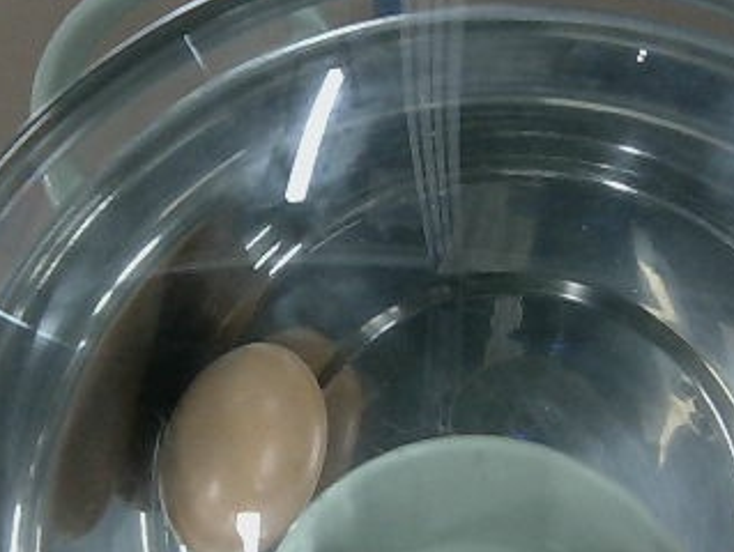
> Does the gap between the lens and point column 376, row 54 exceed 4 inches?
Yes
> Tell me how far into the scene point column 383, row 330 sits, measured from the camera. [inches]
11.6 inches
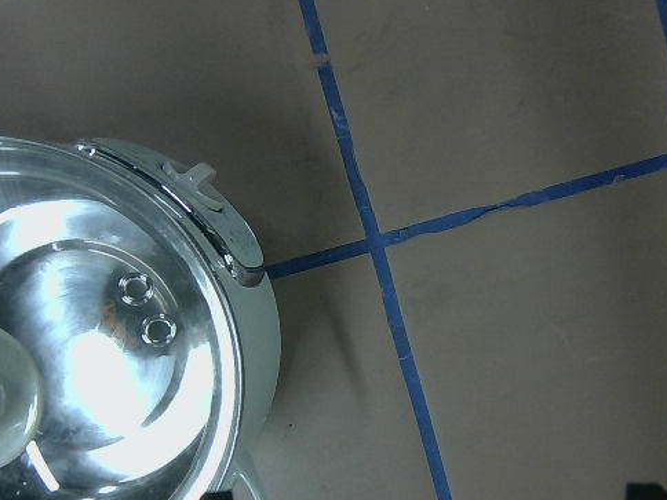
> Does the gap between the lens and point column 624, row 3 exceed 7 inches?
Yes
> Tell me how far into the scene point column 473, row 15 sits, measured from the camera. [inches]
17.2 inches
